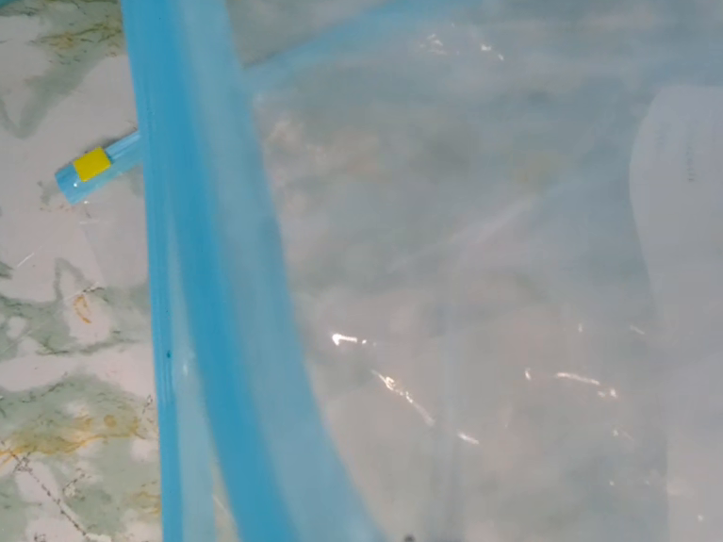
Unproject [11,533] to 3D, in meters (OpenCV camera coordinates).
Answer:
(-0.137, 0.096, 0.271)

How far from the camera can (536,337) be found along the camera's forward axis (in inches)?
10.42

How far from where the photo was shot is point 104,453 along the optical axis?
272 mm

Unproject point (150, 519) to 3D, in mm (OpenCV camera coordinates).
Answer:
(-83, 92, 268)

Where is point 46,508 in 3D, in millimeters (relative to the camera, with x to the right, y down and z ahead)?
(-124, 87, 271)

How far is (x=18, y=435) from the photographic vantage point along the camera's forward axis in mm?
275

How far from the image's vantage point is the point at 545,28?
27.3cm

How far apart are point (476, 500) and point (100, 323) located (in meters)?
0.171

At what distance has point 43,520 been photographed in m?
0.271

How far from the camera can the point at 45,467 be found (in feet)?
0.895

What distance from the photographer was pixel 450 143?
0.275m

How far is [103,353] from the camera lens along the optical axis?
0.276 meters

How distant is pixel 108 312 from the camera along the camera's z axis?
277 millimetres
